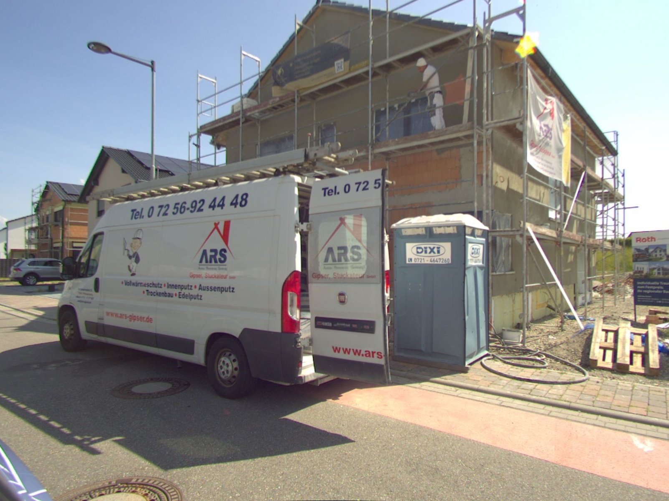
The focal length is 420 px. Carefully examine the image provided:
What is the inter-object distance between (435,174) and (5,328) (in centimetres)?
1060

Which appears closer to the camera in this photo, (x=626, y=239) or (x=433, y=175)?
(x=433, y=175)

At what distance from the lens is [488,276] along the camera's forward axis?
6.62m

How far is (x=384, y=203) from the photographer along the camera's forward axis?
3613 millimetres

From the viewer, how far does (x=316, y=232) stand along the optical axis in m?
4.08

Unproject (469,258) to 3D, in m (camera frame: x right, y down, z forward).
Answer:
(1.90, 0.11, 5.86)

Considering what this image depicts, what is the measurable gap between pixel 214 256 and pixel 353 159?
1.87 meters

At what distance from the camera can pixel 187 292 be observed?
4918mm

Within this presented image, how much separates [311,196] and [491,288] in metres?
3.84

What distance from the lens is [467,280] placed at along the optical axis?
5.75 meters

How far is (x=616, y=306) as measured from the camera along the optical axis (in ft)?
49.4

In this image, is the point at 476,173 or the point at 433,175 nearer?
the point at 476,173

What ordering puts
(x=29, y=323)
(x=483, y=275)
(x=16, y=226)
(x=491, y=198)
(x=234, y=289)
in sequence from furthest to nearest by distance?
1. (x=16, y=226)
2. (x=29, y=323)
3. (x=491, y=198)
4. (x=483, y=275)
5. (x=234, y=289)

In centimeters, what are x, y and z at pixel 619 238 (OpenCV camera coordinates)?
(1224, -51, 1788)

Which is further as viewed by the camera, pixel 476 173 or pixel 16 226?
pixel 16 226

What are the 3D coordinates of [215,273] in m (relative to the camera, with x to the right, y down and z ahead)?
(-1.32, 0.25, 4.64)

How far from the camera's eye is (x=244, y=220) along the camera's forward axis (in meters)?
4.46

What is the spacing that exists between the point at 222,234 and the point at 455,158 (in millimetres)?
6555

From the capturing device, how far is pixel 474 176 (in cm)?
921

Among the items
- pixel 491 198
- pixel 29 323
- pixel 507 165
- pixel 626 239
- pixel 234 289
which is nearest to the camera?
pixel 234 289

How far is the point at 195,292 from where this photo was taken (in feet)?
15.9

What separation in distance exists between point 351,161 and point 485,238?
326cm

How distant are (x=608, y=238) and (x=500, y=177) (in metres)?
8.34
